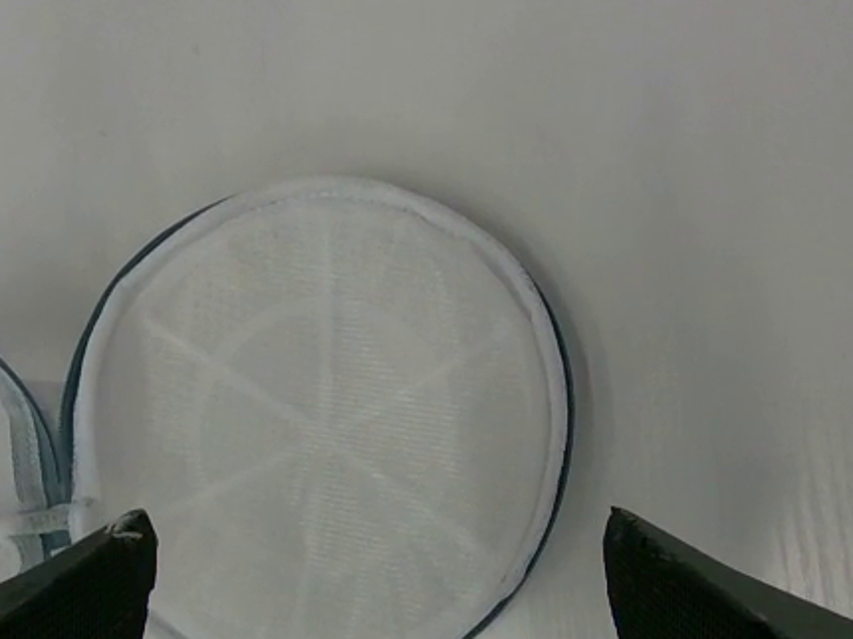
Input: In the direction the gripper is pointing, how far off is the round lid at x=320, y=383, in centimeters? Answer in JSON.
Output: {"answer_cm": 9.9}
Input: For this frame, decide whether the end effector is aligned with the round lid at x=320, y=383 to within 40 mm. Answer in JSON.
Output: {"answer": false}
